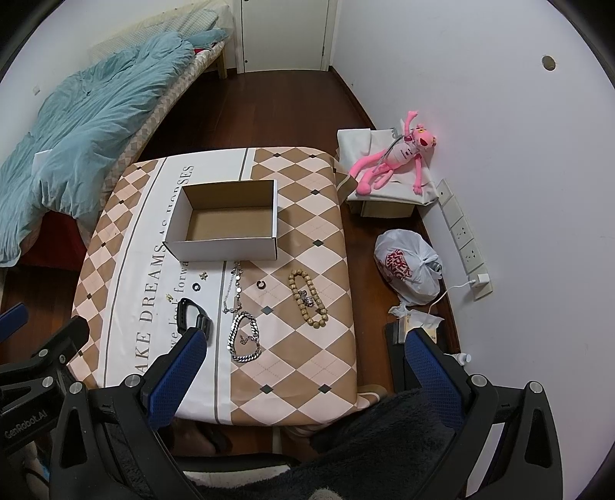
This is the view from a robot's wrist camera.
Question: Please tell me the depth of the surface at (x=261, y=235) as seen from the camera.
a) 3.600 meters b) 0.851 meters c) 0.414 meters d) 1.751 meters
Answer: c)

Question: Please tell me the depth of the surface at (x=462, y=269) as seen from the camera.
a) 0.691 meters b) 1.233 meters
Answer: a)

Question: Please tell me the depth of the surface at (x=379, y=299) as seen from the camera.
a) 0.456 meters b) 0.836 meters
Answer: b)

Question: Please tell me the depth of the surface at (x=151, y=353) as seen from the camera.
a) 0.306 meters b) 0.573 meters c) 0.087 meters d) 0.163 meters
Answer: a)

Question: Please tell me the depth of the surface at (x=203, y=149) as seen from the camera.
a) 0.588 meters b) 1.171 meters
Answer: b)

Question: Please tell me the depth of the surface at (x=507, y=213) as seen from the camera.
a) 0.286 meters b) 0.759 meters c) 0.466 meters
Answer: c)

